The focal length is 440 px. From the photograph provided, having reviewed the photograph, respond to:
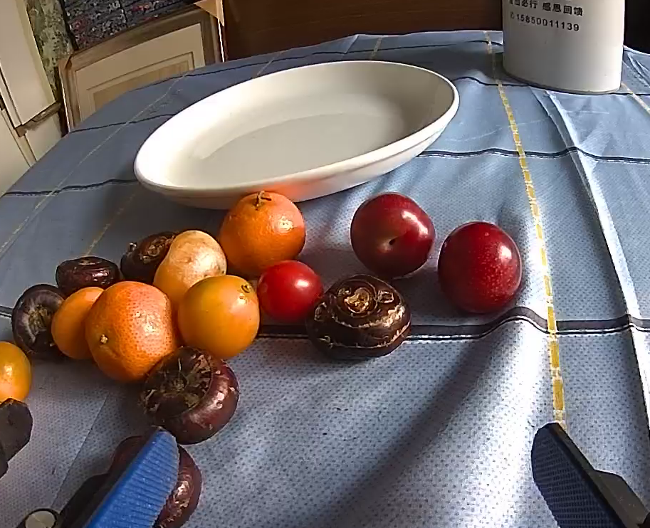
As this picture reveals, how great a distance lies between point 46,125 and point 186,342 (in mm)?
1567

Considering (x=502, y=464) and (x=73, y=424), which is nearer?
(x=502, y=464)

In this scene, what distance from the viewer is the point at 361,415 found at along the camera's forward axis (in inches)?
6.38

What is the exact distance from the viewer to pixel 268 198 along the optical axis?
0.223 metres

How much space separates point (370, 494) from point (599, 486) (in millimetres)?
85

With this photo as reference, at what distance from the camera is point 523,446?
134mm

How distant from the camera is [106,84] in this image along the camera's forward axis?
124.7 cm

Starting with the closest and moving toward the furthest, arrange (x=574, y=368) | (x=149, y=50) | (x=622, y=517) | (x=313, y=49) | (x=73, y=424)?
(x=622, y=517) < (x=574, y=368) < (x=73, y=424) < (x=313, y=49) < (x=149, y=50)

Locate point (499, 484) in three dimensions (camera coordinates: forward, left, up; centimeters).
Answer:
(12.5, -5.8, -7.4)

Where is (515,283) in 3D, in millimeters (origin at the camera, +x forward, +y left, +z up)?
(176, -82, -7)

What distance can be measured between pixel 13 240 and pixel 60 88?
1321 millimetres

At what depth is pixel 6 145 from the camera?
114.6 cm

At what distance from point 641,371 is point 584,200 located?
12.8 centimetres

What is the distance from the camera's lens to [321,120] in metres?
0.377

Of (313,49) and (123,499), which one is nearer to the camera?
(123,499)

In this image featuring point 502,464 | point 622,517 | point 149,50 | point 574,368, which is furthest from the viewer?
point 149,50

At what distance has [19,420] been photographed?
0.122 metres

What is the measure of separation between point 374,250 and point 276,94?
289 millimetres

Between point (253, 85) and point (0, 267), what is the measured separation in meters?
0.307

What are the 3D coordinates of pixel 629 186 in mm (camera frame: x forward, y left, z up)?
(241, -203, 58)

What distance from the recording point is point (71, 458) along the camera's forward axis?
16.6 centimetres

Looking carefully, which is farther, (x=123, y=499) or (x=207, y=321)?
(x=207, y=321)

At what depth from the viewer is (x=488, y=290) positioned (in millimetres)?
175
